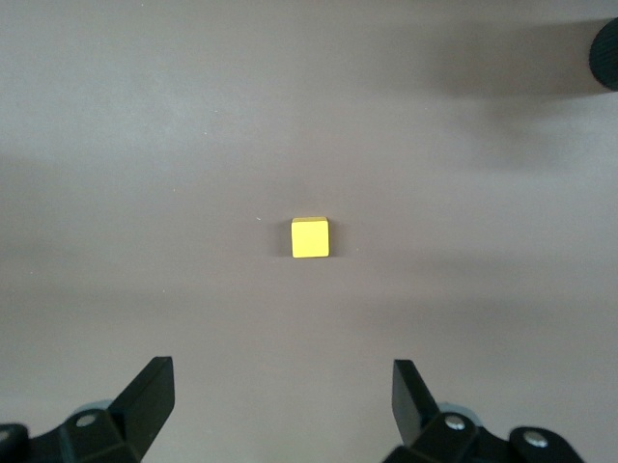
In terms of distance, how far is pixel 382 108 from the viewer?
0.525 m

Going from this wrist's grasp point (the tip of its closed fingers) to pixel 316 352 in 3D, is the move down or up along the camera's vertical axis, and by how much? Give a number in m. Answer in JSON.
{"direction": "down", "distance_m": 0.130}

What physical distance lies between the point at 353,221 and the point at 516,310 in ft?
0.944

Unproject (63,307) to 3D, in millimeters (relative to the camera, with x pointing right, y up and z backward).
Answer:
(-394, -118, -588)

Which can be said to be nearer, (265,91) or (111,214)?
(265,91)

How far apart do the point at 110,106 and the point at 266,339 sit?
41.5 centimetres

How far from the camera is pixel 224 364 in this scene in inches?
23.57

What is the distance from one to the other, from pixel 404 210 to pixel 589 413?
454 mm

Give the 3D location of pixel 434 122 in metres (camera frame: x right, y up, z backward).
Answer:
(0.173, 0.156, -0.527)

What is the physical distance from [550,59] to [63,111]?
691 mm

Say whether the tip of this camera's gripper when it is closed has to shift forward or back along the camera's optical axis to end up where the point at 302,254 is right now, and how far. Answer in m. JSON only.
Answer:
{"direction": "forward", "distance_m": 0.351}

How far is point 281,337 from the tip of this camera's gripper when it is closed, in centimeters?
43.9

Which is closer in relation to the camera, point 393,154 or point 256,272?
point 393,154

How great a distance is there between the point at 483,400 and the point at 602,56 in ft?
1.719

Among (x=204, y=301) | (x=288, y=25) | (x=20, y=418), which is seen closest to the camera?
(x=288, y=25)

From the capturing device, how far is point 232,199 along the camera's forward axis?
0.552 metres

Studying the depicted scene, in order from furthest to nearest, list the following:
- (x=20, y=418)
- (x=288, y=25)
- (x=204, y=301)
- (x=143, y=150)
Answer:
(x=20, y=418) → (x=204, y=301) → (x=143, y=150) → (x=288, y=25)

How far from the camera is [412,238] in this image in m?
0.557

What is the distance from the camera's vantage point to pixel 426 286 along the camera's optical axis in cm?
56.9

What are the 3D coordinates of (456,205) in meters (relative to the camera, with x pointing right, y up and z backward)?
(0.212, 0.040, -0.546)

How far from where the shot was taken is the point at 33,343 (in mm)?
601

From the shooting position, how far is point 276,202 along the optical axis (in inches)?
21.72

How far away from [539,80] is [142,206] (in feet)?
1.956

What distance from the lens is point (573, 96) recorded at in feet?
1.692

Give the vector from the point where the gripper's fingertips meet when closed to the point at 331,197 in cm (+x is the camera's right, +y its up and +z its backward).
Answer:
(4.0, 11.2, -38.5)

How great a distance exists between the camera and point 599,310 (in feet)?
1.867
